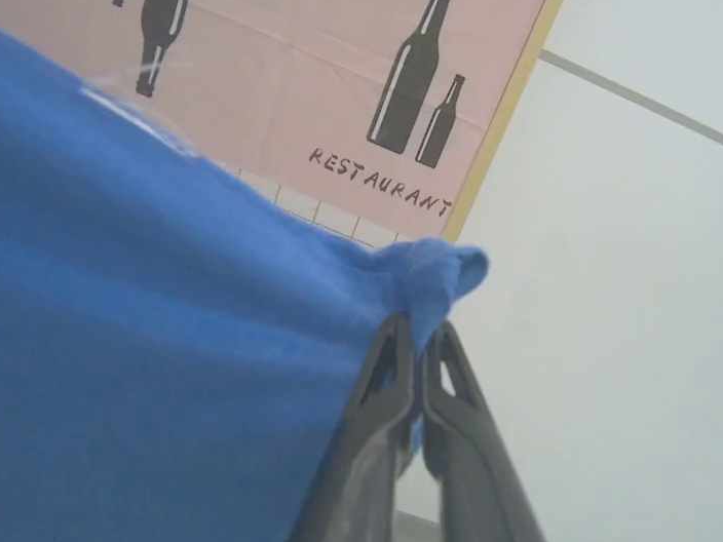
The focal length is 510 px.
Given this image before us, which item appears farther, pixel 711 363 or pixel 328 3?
pixel 711 363

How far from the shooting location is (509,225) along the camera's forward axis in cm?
68.0

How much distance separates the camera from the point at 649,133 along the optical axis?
0.63 m

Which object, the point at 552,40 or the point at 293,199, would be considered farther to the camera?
the point at 552,40

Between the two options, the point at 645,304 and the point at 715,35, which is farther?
the point at 645,304

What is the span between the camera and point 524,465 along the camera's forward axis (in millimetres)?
784

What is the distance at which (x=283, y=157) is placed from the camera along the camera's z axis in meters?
0.52

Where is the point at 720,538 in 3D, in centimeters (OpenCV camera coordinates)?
(61.4, 46.0, 79.8)

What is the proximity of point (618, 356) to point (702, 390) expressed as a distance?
0.15 meters

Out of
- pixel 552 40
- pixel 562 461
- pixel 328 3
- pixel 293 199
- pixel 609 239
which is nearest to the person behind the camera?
pixel 328 3

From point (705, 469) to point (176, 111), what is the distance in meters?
0.92

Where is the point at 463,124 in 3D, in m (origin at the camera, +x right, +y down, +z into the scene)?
(0.101, -0.144, 0.494)

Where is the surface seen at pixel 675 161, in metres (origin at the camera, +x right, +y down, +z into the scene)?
(0.413, -0.144, 0.636)

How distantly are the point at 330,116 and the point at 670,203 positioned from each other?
475 millimetres

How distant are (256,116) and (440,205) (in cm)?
20.4

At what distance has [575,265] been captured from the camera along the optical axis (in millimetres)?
687

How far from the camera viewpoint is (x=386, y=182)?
0.52 meters

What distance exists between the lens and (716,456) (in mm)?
754

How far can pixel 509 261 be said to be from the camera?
0.69 metres

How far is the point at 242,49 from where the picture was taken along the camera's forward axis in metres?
0.49

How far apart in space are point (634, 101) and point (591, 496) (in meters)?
0.61

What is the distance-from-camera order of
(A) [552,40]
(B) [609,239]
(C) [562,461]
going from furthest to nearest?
1. (C) [562,461]
2. (B) [609,239]
3. (A) [552,40]

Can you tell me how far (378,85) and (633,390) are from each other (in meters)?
0.59
